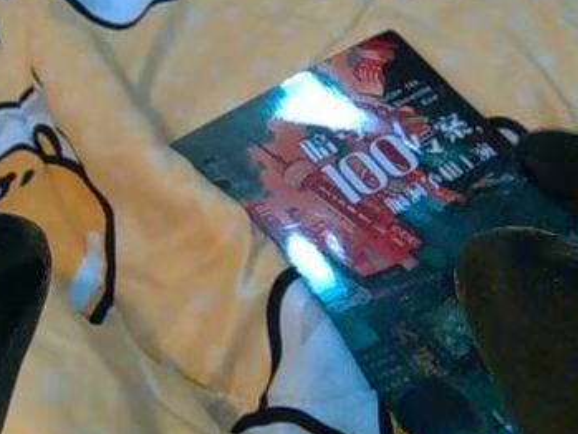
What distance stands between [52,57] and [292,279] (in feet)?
0.662

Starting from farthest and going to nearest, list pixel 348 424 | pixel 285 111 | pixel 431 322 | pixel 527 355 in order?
1. pixel 285 111
2. pixel 431 322
3. pixel 348 424
4. pixel 527 355

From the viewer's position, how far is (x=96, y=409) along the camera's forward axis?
0.216 m

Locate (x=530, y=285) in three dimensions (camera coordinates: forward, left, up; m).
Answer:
(0.090, -0.030, -0.009)

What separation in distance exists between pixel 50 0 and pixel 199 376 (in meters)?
0.254

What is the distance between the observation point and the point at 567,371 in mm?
82

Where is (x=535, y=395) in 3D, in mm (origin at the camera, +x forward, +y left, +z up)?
(90, -31, -22)

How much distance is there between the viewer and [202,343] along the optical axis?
0.271m

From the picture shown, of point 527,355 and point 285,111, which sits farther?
point 285,111

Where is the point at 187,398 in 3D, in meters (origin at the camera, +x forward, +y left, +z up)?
(0.241, 0.037, -0.065)

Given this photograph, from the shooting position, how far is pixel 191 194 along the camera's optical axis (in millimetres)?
293

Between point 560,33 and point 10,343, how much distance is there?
0.357m

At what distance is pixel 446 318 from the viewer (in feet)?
0.942

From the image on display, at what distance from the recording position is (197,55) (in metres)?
0.375

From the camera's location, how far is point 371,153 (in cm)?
32.8

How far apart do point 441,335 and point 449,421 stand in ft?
0.112

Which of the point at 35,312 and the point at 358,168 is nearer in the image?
the point at 35,312

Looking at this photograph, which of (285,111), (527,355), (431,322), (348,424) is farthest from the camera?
(285,111)

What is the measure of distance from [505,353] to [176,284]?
207 millimetres

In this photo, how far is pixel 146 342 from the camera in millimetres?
280

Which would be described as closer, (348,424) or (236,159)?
(348,424)

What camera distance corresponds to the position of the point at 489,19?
379mm
